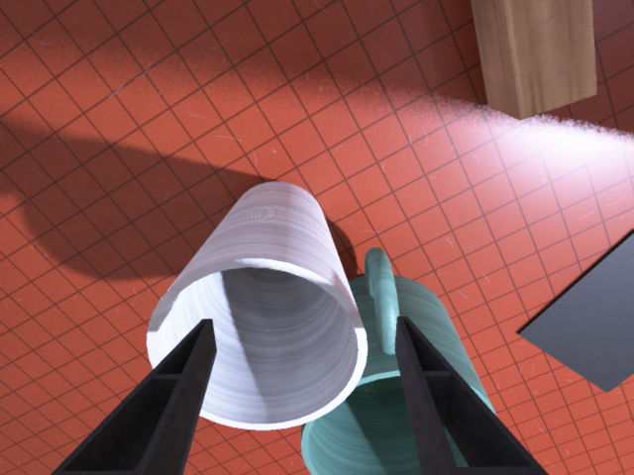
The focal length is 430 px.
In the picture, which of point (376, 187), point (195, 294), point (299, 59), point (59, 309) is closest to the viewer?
point (195, 294)

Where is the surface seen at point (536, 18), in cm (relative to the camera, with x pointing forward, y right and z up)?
(15.7, 8.1, 8.1)

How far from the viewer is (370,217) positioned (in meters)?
0.231

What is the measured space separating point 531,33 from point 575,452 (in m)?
0.306

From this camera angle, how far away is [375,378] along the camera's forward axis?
0.589 ft

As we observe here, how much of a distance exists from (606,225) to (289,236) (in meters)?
0.190

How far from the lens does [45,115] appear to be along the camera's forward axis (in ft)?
0.671

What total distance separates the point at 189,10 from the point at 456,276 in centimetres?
19.3

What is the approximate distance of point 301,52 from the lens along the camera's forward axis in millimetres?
194

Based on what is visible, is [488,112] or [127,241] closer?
[488,112]

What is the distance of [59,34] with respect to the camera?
189 millimetres

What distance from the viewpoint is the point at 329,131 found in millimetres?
210

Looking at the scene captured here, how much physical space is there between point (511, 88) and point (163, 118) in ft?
0.511

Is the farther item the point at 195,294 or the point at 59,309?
the point at 59,309

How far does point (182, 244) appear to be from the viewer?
23.6 cm

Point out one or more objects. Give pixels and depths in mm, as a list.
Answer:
- block (535, 53): 162 mm
- mug (379, 405): 272 mm
- tile (592, 321): 261 mm
- cup (267, 313): 205 mm

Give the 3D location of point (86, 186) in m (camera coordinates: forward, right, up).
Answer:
(0.220, -0.119, 0.026)

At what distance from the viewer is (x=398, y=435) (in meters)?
0.250
